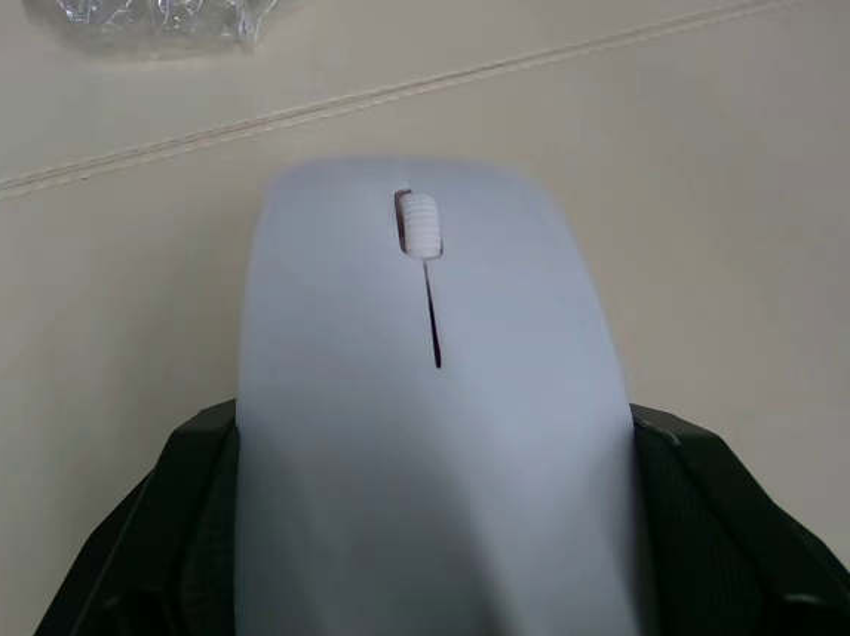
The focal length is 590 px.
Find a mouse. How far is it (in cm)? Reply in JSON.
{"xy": [439, 549], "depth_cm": 7.0}
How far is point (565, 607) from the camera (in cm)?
6.9
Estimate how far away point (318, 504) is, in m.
0.074
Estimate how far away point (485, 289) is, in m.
0.089
